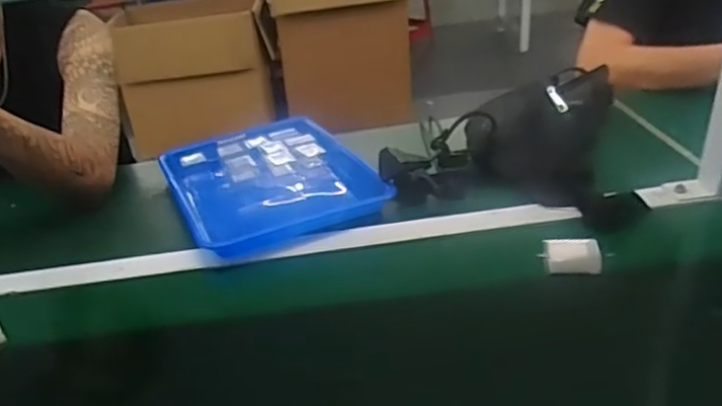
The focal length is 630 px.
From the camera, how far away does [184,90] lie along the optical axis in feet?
8.896

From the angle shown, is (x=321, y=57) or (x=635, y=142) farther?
(x=321, y=57)

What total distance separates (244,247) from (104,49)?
42.6cm

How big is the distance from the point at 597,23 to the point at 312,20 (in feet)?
5.645

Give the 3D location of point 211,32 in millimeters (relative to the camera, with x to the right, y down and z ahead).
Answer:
(-624, -703, 2595)

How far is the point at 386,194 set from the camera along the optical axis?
76.4 centimetres

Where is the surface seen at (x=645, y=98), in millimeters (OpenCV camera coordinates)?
(430, -157, 1011)

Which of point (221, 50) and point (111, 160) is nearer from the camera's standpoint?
point (111, 160)

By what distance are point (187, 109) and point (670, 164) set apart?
2.257 metres

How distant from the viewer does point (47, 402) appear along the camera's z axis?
0.767 metres

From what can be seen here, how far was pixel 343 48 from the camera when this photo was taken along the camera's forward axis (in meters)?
2.686

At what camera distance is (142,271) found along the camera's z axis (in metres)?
0.701

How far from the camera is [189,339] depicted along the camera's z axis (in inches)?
35.40

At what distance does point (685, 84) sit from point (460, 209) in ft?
1.392

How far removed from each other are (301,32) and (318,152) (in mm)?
1885

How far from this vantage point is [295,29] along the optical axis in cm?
263.6

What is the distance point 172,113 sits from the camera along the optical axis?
8.929 ft

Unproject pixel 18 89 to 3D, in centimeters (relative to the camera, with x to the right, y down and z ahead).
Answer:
(-52.8, -17.5, 93.5)

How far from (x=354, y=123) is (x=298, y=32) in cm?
45.8

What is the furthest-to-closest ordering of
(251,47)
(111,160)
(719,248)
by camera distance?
(251,47) > (111,160) > (719,248)

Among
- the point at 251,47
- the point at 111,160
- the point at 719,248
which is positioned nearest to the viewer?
the point at 719,248

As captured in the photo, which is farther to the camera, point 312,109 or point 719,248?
point 312,109

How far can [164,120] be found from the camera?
8.910ft
